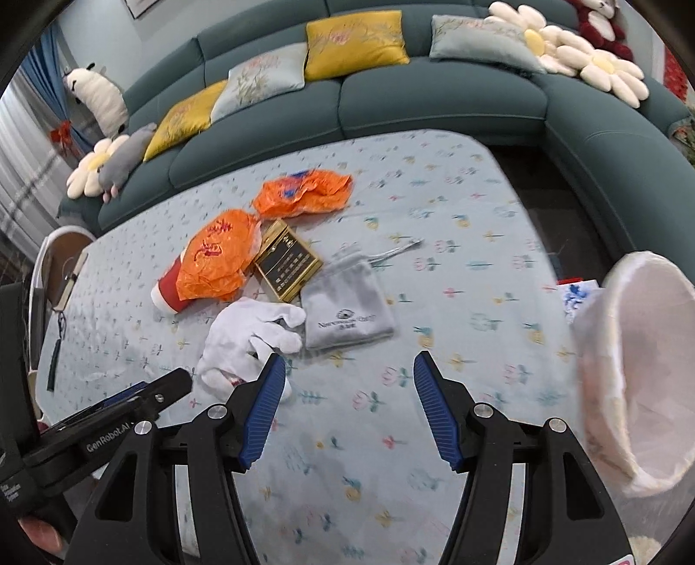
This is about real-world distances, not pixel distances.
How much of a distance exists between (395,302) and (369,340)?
0.041 m

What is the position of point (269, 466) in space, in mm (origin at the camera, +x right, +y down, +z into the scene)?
(-65, 142, 180)

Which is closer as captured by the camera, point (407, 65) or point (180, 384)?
point (180, 384)

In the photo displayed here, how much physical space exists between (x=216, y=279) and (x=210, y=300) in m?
0.053

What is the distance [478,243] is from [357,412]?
0.188 meters

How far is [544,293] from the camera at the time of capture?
0.639 feet

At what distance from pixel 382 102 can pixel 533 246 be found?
0.654m

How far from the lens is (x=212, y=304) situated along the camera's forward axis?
0.283 meters

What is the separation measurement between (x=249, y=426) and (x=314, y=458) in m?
0.134

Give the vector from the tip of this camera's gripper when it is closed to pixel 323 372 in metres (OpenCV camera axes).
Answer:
(-0.022, 0.028, 0.084)

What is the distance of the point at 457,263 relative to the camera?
9.18 inches

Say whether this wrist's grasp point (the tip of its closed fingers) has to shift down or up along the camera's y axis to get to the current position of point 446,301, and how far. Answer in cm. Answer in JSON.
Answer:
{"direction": "up", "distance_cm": 2.9}

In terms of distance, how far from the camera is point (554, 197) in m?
0.752

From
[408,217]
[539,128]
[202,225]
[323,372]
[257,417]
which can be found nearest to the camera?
[257,417]

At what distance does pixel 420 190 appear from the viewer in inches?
11.54

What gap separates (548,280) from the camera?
199mm

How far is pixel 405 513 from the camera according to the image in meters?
0.141

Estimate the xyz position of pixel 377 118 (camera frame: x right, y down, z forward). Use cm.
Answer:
(8.0, -49.9, 65.7)

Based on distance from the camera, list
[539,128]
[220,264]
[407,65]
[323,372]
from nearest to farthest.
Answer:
[323,372], [220,264], [539,128], [407,65]

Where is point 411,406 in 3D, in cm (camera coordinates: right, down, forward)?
(4.6, 8.4, 18.3)

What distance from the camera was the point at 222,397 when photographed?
21.8 cm

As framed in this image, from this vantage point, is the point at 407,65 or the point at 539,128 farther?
the point at 407,65

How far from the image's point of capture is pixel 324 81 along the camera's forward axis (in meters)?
0.771

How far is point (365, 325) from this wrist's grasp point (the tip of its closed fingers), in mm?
91

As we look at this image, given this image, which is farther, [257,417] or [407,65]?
[407,65]

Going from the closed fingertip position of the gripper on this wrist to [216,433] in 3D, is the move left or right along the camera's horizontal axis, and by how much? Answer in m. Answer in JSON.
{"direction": "left", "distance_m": 0.041}

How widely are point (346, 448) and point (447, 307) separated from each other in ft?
0.455
